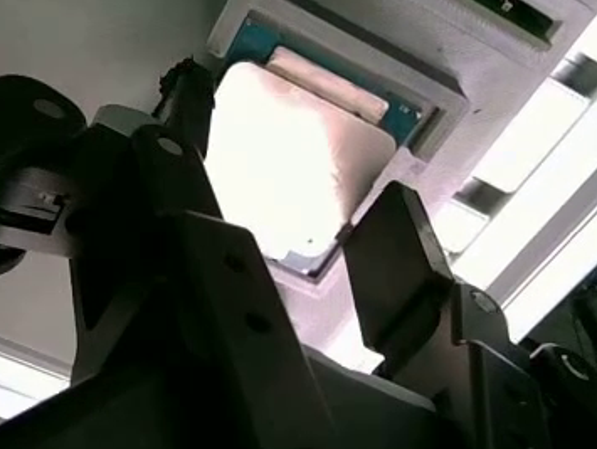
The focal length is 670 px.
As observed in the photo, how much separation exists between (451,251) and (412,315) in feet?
0.229

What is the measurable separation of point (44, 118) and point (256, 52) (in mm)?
53

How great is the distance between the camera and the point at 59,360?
0.219 meters

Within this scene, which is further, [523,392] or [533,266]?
[533,266]

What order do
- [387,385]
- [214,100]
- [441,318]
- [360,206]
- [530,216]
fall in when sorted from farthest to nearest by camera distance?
[530,216] → [360,206] → [214,100] → [441,318] → [387,385]

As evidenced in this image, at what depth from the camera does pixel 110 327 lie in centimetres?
10.0

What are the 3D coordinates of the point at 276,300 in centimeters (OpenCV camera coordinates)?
(-0.3, 1.0, 9.0)

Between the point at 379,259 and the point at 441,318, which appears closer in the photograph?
the point at 441,318

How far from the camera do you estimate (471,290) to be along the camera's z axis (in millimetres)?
125

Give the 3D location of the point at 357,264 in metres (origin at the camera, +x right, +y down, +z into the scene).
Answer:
(0.013, 0.009, 0.157)

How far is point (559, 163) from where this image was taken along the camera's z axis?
0.592 ft

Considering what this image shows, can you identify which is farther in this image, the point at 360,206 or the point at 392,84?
the point at 360,206

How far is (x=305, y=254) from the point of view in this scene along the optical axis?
0.170 meters

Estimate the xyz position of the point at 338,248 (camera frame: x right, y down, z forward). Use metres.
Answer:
(0.010, 0.006, 0.171)

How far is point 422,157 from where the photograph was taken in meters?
0.157

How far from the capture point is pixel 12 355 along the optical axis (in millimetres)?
217

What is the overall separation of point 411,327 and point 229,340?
0.058 m

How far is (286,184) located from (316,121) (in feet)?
0.056

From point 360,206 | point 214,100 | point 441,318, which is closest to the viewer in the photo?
point 441,318

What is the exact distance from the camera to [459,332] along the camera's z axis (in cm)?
11.0

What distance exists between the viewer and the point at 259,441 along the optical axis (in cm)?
6.8

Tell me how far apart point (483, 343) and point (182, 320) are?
0.049 metres

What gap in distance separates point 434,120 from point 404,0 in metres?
0.027
